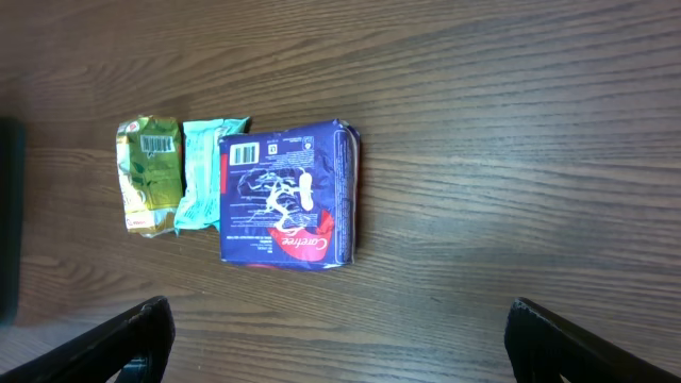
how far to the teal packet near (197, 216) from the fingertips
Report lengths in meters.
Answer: 0.304 meters
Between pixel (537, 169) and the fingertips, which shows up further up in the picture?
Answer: Pixel (537, 169)
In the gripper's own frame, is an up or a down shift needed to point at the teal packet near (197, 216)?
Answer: Down
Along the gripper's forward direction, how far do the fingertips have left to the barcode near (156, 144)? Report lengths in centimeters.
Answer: 26.3 centimeters
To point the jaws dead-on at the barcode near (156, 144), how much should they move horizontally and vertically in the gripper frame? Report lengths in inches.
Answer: Left by 7.3 inches, down by 1.2 inches
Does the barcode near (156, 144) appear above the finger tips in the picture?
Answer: Yes
